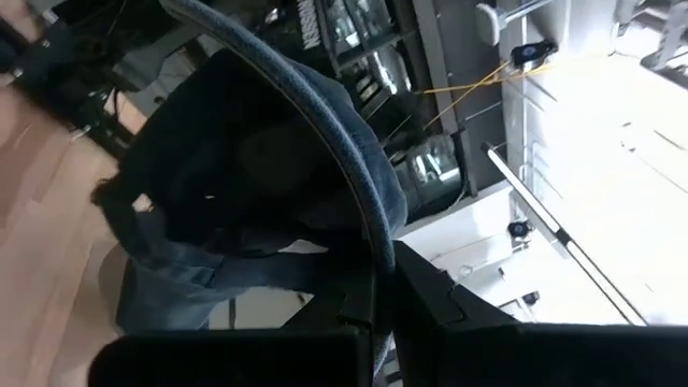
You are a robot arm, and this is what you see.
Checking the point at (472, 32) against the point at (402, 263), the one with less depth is the point at (402, 263).
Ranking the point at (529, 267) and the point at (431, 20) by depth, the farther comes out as the point at (529, 267).
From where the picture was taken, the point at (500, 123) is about 4.4m away.
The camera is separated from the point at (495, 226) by 4.7m.
